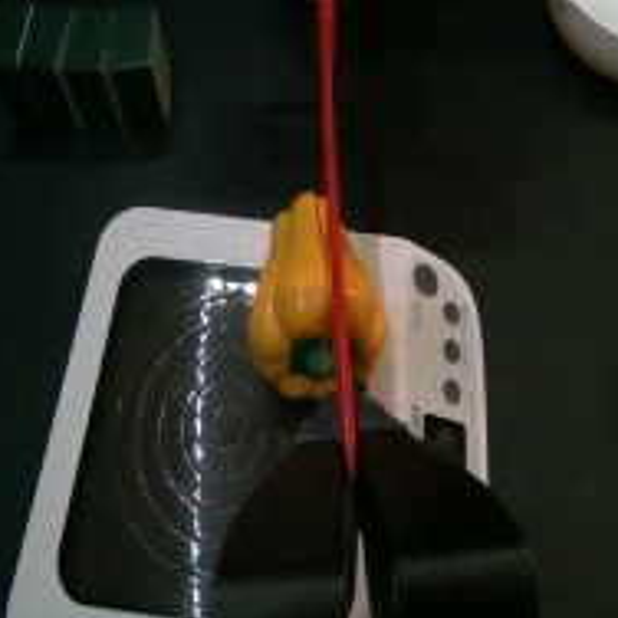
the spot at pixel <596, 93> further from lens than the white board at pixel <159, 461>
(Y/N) Y
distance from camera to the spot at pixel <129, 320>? 0.243 m
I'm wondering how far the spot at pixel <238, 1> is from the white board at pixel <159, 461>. 0.249 m
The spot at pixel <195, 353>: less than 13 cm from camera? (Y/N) N
